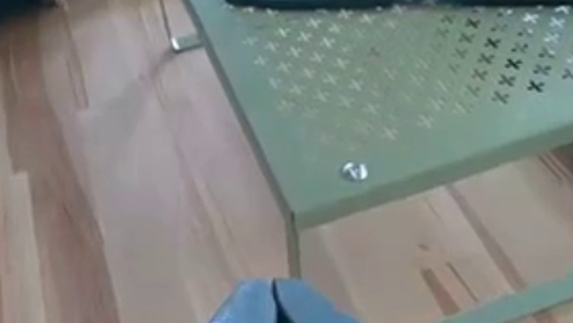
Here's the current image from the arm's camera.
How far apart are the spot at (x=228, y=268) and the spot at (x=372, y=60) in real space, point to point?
That's roughly 17.0 cm.

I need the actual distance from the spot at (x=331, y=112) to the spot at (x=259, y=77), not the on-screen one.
About 3.9 cm, straight-line.

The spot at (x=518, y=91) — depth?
Around 28.4 cm.

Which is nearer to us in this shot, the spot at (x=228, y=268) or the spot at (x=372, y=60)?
The spot at (x=372, y=60), it seems.

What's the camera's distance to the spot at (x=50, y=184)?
Looks like 46.3 cm.

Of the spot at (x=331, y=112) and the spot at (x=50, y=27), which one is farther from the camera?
The spot at (x=50, y=27), I'd say.

